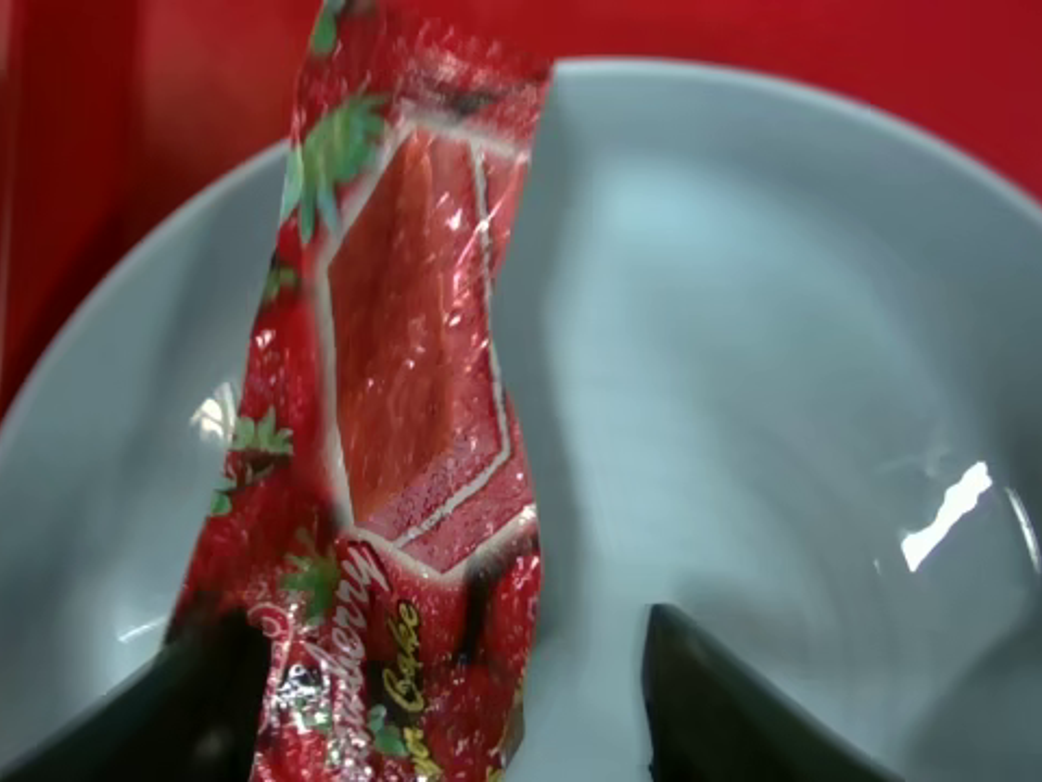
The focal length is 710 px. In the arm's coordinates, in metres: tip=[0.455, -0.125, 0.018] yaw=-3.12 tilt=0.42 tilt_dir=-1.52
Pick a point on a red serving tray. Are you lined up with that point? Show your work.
Red serving tray: at (137, 85)
Where the gripper would land: (448, 642)
Error right in the image ~ -0.052 m
Error up in the image ~ 0.083 m
Image right, in the arm's axes = (cos(yaw), sin(yaw)) = (cos(-3.12), sin(-3.12)) = (-1.000, -0.022)
Image up, in the arm's axes = (-sin(yaw), cos(yaw)) = (0.022, -1.000)
Move = error right * image right + error up * image up = -0.052 * (-1.000, -0.022) + 0.083 * (0.022, -1.000) = (0.054, -0.082) m
Goal = tip + move = (0.455, -0.125) + (0.054, -0.082) = (0.509, -0.207) m
Distance to move = sqrt(0.054**2 + (-0.082)**2) = 0.098 m
Lined up (within 0.02 m)? 0.098 >= 0.02, so no
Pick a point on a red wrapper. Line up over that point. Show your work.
Red wrapper: at (370, 544)
Where the gripper would land: (448, 642)
Error right in the image ~ -0.010 m
Error up in the image ~ 0.013 m
Image right, in the arm's axes = (cos(yaw), sin(yaw)) = (cos(-3.12), sin(-3.12)) = (-1.000, -0.022)
Image up, in the arm's axes = (-sin(yaw), cos(yaw)) = (0.022, -1.000)
Move = error right * image right + error up * image up = -0.010 * (-1.000, -0.022) + 0.013 * (0.022, -1.000) = (0.010, -0.013) m
Goal = tip + move = (0.455, -0.125) + (0.010, -0.013) = (0.465, -0.138) m
Distance to move = sqrt(0.010**2 + (-0.013)**2) = 0.016 m
Lined up already (within 0.02 m)? 0.016 < 0.02, so yes
